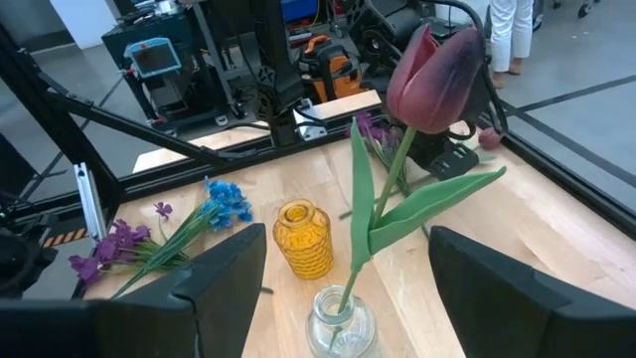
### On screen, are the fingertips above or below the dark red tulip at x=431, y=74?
Below.

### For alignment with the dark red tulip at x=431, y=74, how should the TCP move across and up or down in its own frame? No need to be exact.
1 in to the right, 2 in up.

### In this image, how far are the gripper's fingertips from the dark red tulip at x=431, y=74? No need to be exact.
3 in.

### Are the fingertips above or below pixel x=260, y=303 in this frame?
Above.

